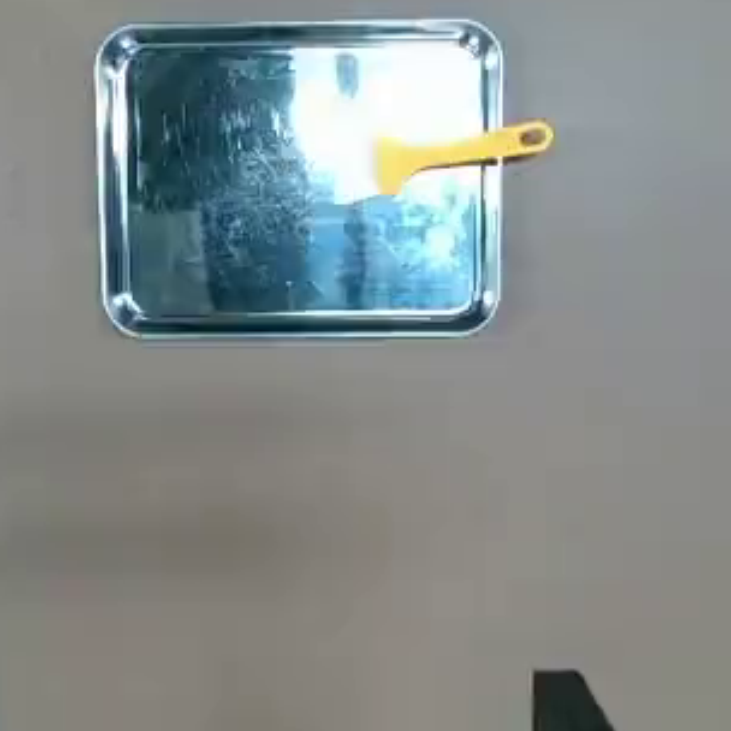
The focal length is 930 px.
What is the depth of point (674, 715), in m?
0.670
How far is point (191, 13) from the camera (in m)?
0.620
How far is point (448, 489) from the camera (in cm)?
65.6
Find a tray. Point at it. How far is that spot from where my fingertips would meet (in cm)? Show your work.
Where the fingertips would meet: at (267, 678), depth ≈ 15.6 cm
Tray: at (265, 215), depth ≈ 63.5 cm
Forward = object depth − fingertip depth = 63.5 − 15.6 = 47.9 cm
Right of the fingertips ≈ -2.7 cm
Down from the fingertips ≈ -14.8 cm
Straight-line distance = √(forward² + right² + down²) = √(47.9² + (-2.7)² + (-14.8)²) = 50.2 cm
